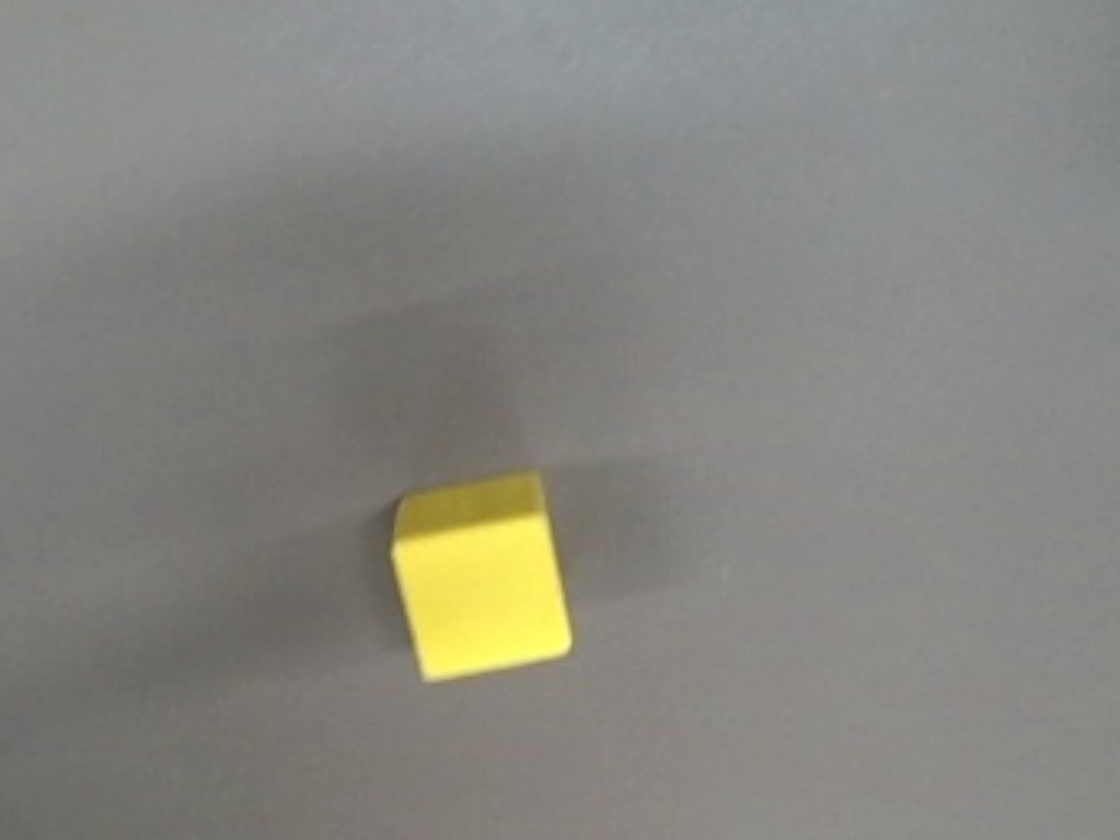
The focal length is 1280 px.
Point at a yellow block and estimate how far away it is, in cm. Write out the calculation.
Position in the image: (484, 579)
Endpoints: (460, 482), (497, 669)
Apparent size = √((497 − 460)² + (669 − 482)²) = 191 px
Actual size ≈ 6.6 cm
Distance = focal length × actual size ÷ apparent size = 1280 × 6.6 ÷ 191 = 44.2 cm
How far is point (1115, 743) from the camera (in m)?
0.482
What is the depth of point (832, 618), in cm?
46.3
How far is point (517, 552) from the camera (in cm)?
40.3
